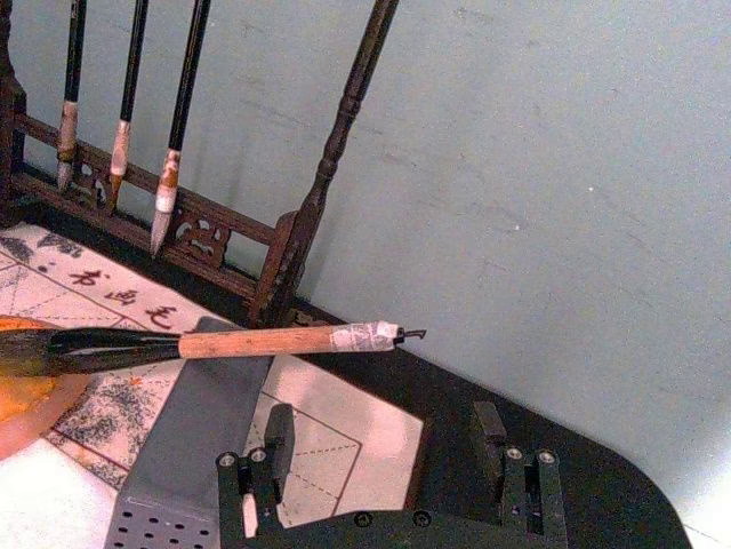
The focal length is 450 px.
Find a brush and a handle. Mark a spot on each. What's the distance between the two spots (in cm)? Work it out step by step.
Brush: at (51, 351), depth ≈ 24.0 cm
Handle: at (371, 336), depth ≈ 21.9 cm
Gap in the image plane ≈ 17.2 cm
Depth gap = 24.0 − 21.9 = 2.1 cm
Distance = √(gap in the image plane² + depth gap²) = √(17.2² + 2.1²) = 17.3 cm
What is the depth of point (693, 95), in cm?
31.8
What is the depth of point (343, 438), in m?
0.315
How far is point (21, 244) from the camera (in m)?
0.370
